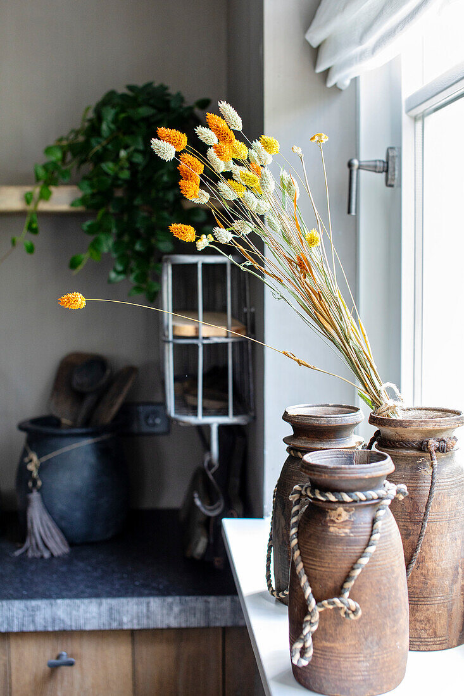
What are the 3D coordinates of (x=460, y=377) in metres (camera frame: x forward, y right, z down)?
(0.77, 0.30, 0.04)

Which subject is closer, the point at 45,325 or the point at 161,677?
the point at 161,677

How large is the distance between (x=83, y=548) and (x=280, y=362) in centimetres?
69

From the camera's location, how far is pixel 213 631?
1106 millimetres

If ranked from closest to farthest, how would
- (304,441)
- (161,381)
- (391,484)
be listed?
(391,484)
(304,441)
(161,381)

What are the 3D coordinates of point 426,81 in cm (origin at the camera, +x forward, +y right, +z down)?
(85, 28, -39)

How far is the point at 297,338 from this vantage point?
3.27ft

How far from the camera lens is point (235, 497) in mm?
1235

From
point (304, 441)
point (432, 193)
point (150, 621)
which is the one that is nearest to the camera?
point (304, 441)

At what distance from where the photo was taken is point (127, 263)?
1.29 m

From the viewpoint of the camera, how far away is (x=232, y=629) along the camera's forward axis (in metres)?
1.11

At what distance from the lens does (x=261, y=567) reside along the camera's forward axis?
78 cm

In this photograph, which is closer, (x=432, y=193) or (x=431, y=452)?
(x=431, y=452)

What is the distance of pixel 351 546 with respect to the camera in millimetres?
449

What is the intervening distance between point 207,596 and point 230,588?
51 millimetres

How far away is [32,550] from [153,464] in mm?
403

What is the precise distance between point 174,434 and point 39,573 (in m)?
0.52

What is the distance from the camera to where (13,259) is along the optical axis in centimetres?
156

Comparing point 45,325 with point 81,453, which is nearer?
point 81,453

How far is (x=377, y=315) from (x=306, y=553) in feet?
1.91

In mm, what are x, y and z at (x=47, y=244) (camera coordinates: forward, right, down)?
(1560, -493, -276)

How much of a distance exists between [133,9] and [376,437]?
1423mm

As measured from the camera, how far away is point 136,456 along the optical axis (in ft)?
5.23
